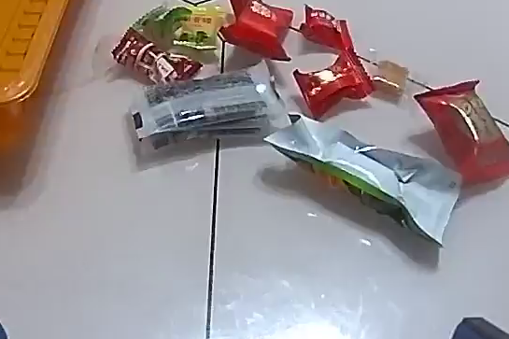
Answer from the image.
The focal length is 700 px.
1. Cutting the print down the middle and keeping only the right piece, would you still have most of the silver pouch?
yes
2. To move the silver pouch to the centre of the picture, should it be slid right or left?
left
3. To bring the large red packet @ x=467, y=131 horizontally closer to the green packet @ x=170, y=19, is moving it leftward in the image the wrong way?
no
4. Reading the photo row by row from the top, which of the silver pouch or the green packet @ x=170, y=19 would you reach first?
the green packet
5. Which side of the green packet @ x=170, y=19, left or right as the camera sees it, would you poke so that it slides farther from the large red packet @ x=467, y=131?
right
